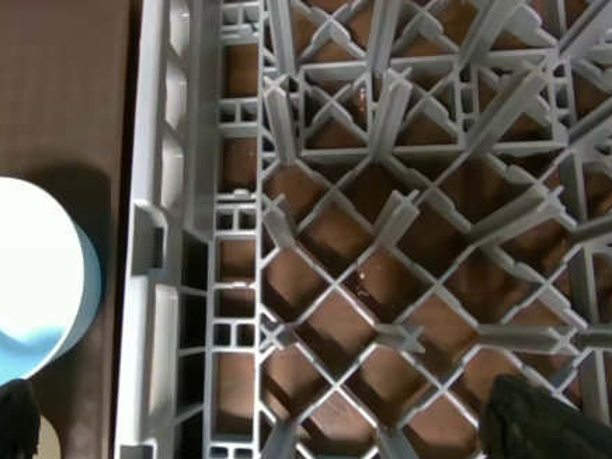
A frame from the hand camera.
For alignment with the dark brown tray at [34, 51], the direction of travel is left.
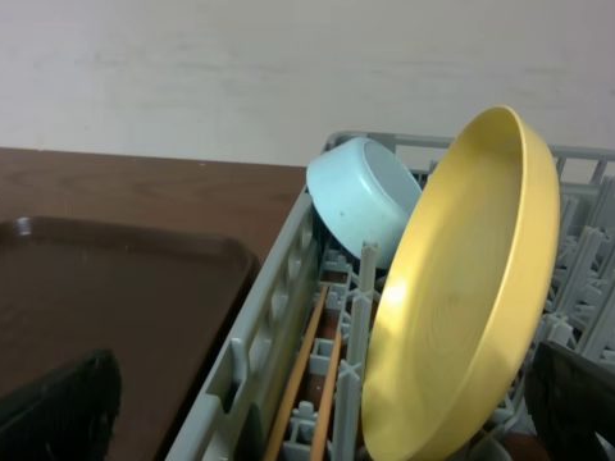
For alignment with the round yellow plate at [469, 274], the direction of travel is right.
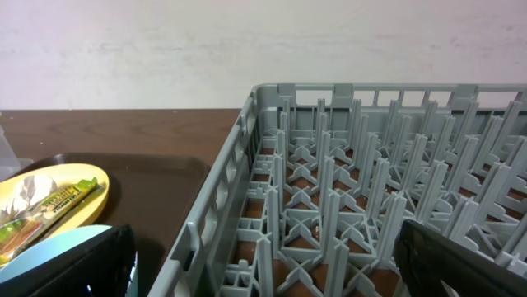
For alignment with the grey rack at [341, 161], the direction of travel is right.
